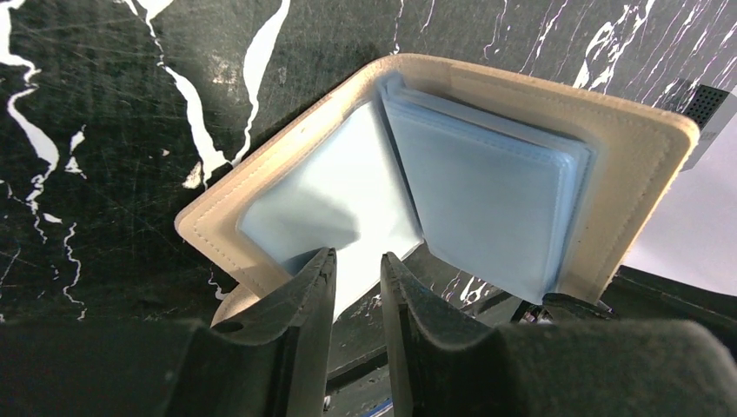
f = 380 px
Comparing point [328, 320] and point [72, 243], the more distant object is point [328, 320].
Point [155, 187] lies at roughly 9.6 centimeters from the camera.
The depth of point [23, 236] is 8.3 centimeters.
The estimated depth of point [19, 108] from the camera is 7.1 centimeters.
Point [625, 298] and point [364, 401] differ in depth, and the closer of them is point [625, 298].
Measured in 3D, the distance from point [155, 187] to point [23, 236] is 2.9 centimeters.
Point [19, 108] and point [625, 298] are 18.0 centimeters apart.
